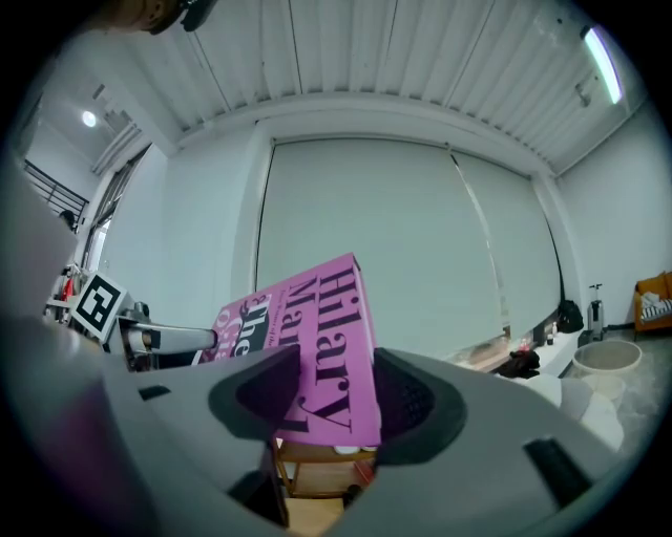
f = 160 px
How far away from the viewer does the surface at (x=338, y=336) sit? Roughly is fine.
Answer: 4 inches
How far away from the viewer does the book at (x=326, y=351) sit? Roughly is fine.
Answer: 4 inches
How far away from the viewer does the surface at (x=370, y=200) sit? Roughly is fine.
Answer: 41 inches
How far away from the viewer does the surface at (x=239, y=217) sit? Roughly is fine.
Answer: 31 inches
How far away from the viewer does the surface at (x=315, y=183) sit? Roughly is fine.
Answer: 42 inches
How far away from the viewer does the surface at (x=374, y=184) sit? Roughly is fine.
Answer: 42 inches
